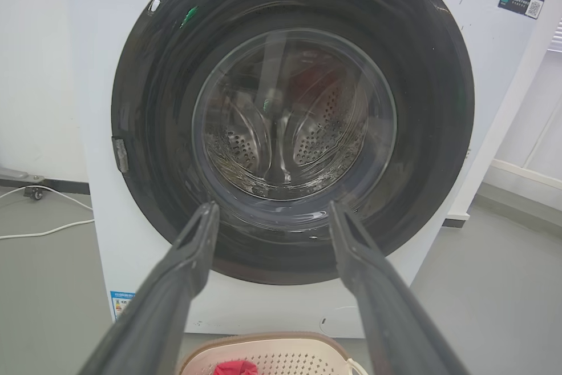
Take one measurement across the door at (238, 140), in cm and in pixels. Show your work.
Real size ≈ 49.4 cm
Opposite edges: (112, 140), (469, 140)
Apparent size = 469 − 112 = 357 px
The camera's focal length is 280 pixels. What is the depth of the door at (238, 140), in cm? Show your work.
Distance = focal length × real size / apparent size = 280 × 49.4 / 357 = 38.7 cm
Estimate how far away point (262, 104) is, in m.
0.441
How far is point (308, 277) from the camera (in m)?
0.495
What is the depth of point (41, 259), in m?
0.782
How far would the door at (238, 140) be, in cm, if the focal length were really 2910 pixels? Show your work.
Distance = focal length × real size / apparent size = 2910 × 49.4 / 357 = 402.7 cm
